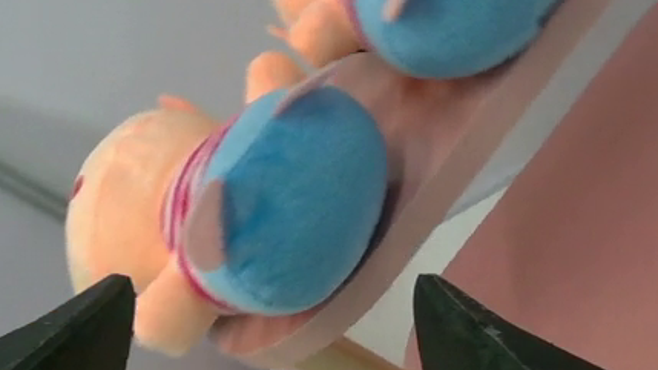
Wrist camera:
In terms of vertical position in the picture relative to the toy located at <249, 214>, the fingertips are further down.
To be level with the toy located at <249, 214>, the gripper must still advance 5.0 cm.
